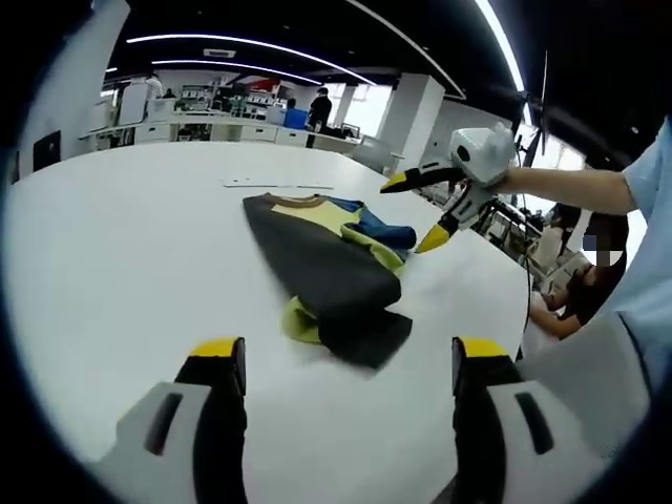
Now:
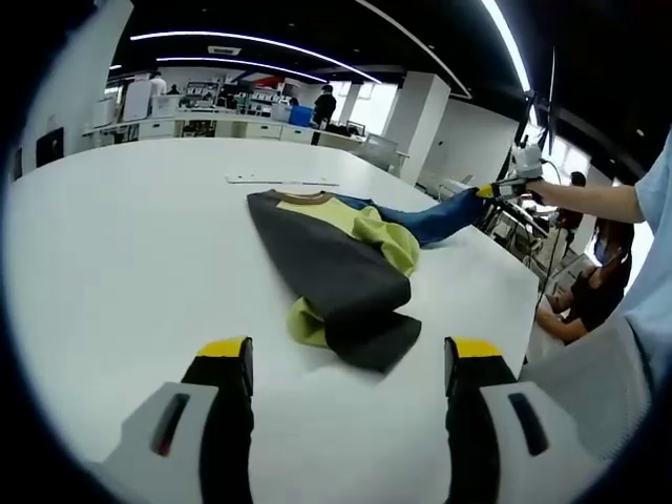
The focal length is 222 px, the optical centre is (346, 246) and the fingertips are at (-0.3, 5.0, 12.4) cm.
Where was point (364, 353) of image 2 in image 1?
[357, 349]
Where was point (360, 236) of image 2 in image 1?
[352, 238]
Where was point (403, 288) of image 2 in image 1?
[394, 286]
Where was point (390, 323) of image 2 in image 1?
[381, 321]
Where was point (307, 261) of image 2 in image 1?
[300, 263]
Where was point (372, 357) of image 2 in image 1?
[365, 354]
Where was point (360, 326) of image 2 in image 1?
[352, 323]
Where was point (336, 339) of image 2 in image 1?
[329, 336]
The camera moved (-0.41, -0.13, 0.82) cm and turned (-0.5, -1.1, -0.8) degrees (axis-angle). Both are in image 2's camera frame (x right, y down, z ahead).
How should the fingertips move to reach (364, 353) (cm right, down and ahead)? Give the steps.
Same point in image 1: (357, 349)
Lens distortion: small
With the camera's turn undone = (357, 349) rotated by (0.5, 1.1, 0.8) degrees = (360, 347)
Shift in y = 347 − 353 = -6 px, too small to triangulate
Depth ≈ 17.9 cm
Right of the camera ≈ 1.6 cm
Down from the camera ≈ 9.4 cm
Offset = (right, down, depth) − fingertips = (1.6, 9.4, 17.9) − (-0.3, 5.0, 12.4) = (1.9, 4.4, 5.5) cm
Would the fingertips close on that exact spot? no
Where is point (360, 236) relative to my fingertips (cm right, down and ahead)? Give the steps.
Same point in image 1: (352, 238)
Lens distortion: small
With the camera's turn undone = (352, 238) rotated by (0.5, 1.1, 0.8) degrees = (356, 236)
Shift in x = 356 − 360 = -4 px, too small to triangulate
Depth ≈ 29.4 cm
Right of the camera = (x − centre x) × depth / focal length = (360 − 346) × 29.4 / 222 = 1.9 cm
Down from the camera = (y − centre y) × depth / focal length = (236 − 246) × 29.4 / 222 = -1.3 cm
Offset = (right, down, depth) − fingertips = (1.9, -1.3, 29.4) − (-0.3, 5.0, 12.4) = (2.2, -6.3, 17.0) cm
Would the fingertips close on that exact spot? no
